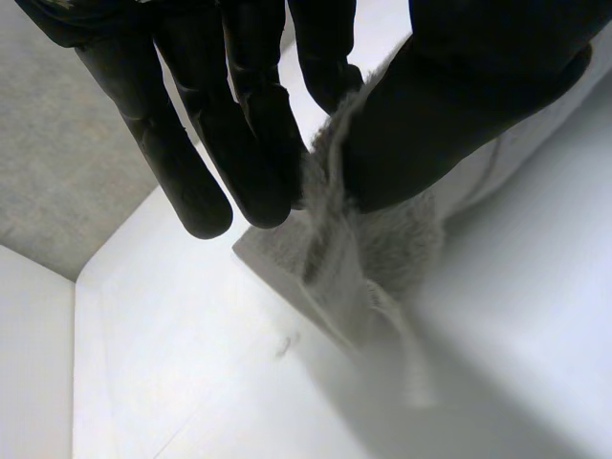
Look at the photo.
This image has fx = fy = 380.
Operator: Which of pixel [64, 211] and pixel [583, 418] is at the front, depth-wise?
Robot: Pixel [583, 418]
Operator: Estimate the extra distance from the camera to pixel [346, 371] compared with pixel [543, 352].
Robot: 2.2 inches
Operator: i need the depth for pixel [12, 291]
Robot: 22.2 inches
